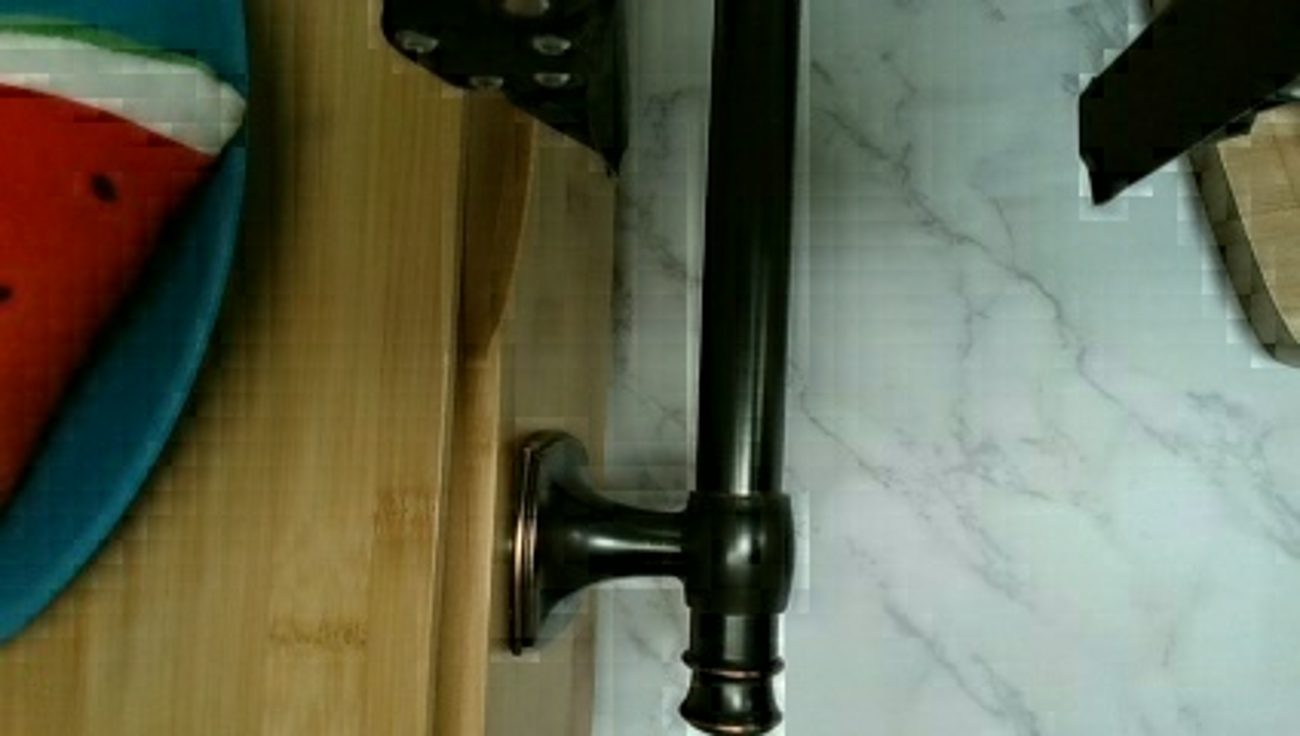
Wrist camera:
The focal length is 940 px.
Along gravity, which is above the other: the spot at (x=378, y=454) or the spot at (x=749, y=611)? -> the spot at (x=378, y=454)
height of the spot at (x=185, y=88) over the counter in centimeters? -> 16.5cm
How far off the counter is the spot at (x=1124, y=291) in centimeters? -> 0.0cm
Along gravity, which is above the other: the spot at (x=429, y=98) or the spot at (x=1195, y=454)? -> the spot at (x=429, y=98)
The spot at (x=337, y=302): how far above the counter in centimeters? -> 13.3cm
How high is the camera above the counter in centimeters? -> 31.6cm
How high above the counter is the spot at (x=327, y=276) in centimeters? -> 13.3cm
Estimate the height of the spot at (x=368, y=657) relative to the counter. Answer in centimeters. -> 13.2cm
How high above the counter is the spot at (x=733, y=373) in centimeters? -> 9.0cm
